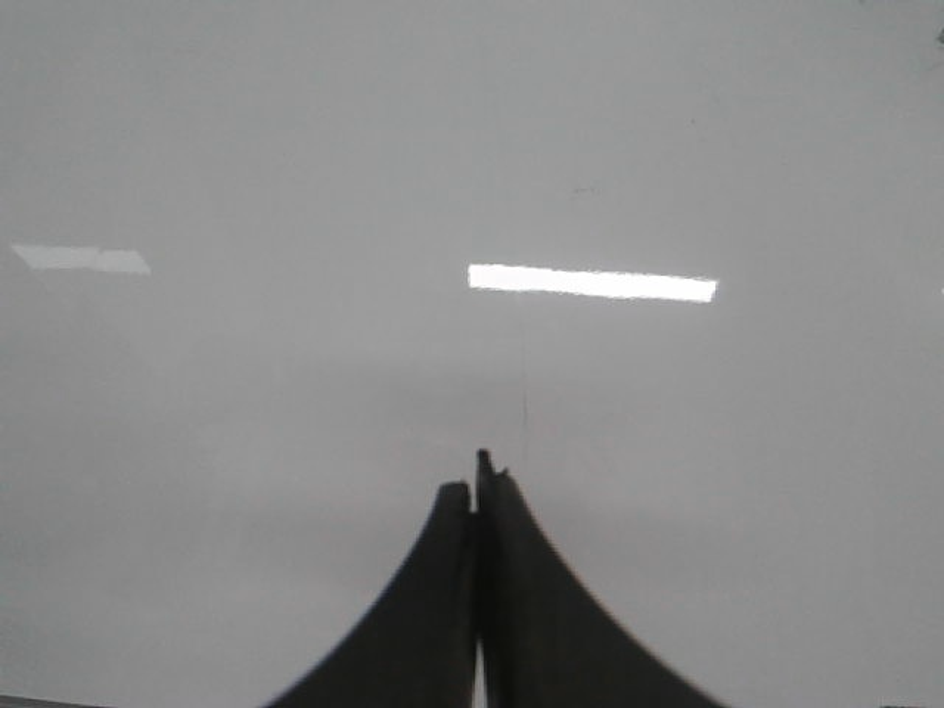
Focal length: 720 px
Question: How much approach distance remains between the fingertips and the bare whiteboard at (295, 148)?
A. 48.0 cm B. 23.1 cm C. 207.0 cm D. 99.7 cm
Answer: B

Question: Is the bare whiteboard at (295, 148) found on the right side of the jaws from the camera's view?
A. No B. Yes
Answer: A

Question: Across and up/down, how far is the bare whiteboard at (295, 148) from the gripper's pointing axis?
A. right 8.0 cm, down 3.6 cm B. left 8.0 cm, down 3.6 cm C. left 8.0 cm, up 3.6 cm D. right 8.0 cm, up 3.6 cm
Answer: C

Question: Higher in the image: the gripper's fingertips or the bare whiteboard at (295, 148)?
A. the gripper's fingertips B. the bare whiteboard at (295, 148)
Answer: B

